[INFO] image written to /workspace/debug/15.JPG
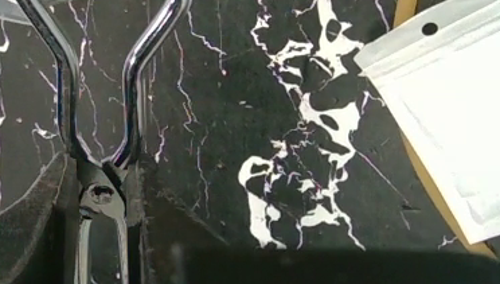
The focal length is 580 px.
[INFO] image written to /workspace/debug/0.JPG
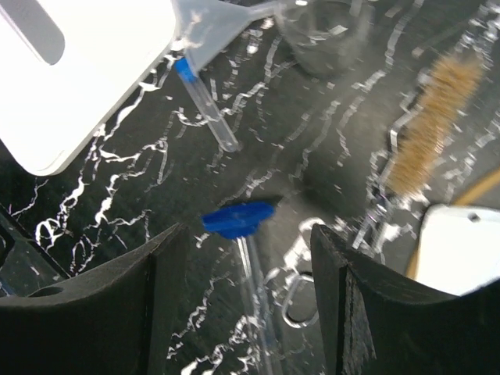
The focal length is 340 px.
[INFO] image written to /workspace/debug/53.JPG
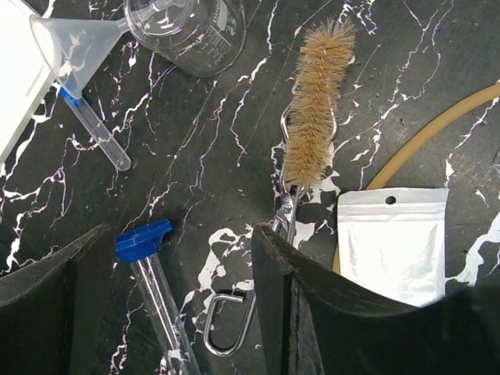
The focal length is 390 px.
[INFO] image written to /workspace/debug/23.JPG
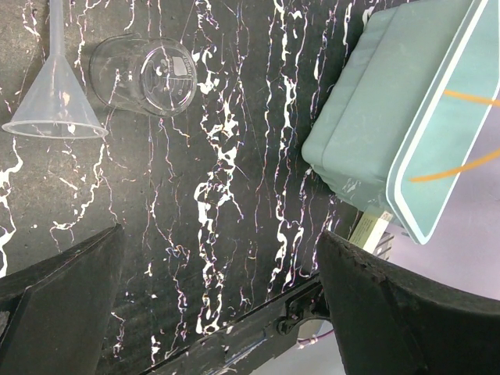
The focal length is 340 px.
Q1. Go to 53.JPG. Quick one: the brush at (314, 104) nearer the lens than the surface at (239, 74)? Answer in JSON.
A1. {"value": true}

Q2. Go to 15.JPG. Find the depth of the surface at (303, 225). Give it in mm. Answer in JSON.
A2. {"value_mm": 306}

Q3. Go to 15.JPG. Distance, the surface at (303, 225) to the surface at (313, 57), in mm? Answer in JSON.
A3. {"value_mm": 86}

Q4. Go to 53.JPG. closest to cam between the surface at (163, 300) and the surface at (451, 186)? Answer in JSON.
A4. {"value": "surface at (451, 186)"}

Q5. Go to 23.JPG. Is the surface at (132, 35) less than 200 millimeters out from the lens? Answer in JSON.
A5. {"value": false}

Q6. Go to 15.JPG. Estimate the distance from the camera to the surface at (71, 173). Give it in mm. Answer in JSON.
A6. {"value_mm": 120}

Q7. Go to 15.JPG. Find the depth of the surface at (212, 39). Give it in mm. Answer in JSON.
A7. {"value_mm": 289}

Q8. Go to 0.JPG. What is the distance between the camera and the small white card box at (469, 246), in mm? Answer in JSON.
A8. {"value_mm": 227}

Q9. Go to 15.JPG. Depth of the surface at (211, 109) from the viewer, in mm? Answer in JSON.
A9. {"value_mm": 303}

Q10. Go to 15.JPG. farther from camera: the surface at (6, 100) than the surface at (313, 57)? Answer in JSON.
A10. {"value": true}

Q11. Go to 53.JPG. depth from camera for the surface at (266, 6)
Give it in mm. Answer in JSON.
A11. {"value_mm": 256}

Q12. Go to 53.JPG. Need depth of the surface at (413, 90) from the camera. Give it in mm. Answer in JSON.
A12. {"value_mm": 241}

